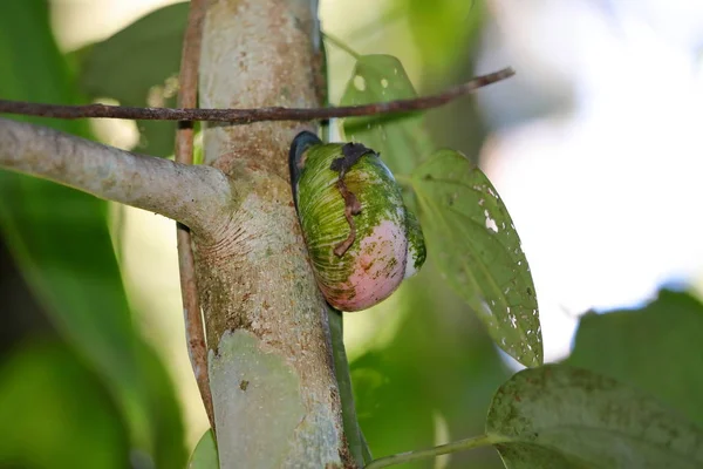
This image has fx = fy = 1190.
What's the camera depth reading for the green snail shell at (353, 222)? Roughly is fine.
0.31 meters.
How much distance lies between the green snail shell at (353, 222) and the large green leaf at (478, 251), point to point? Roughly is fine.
0.07 meters.
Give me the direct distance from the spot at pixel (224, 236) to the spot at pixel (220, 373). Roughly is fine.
0.04 meters.
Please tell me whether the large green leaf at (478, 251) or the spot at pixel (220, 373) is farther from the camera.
The large green leaf at (478, 251).
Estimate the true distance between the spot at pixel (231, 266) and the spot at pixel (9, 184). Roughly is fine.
0.12 meters.
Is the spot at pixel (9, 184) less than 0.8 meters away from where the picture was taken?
Yes.
